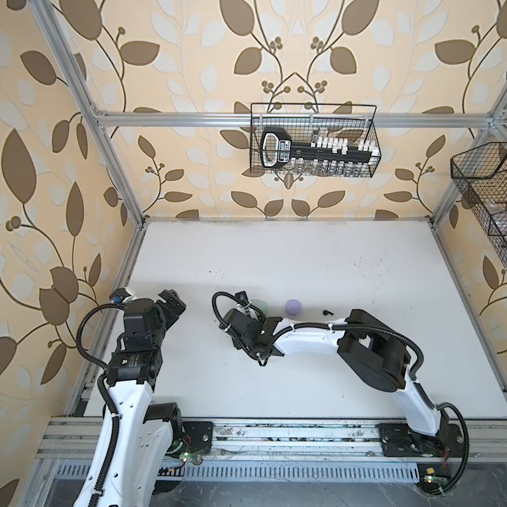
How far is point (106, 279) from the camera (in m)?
1.048
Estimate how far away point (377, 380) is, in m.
0.504
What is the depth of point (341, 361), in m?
0.510
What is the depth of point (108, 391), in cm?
51.5
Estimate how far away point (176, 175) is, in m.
1.106
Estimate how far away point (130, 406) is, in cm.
49.5
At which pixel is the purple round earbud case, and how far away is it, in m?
(293, 307), 0.973 m
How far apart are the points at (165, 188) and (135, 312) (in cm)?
67.9
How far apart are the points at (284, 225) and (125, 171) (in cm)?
61.0
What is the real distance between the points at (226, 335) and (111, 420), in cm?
29.1
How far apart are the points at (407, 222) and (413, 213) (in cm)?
5.8
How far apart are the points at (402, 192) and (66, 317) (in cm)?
116.5
